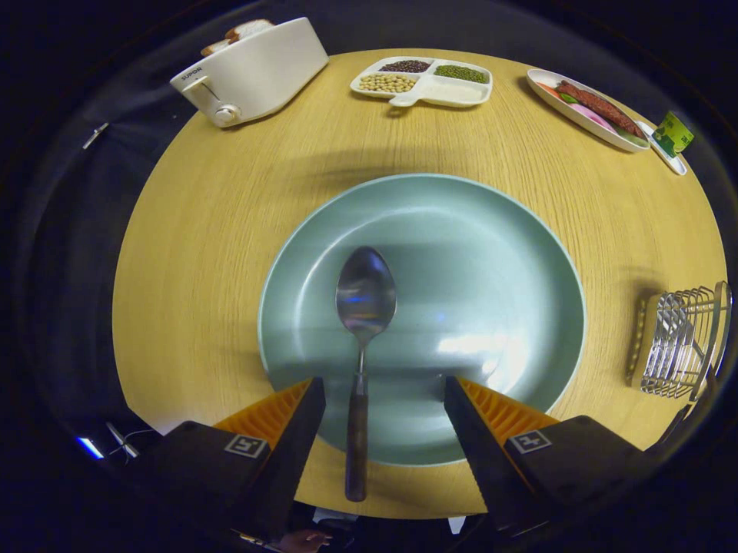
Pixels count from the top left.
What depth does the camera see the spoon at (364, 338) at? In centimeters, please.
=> ~15.4 cm
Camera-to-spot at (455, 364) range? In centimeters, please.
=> ~14.2 cm
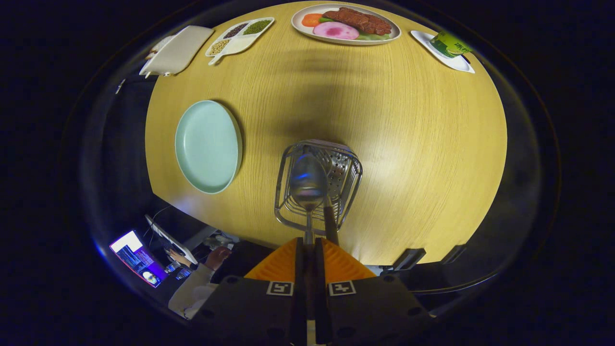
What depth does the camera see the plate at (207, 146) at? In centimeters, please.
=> ~26.9 cm
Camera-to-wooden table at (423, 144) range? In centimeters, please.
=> ~19.5 cm
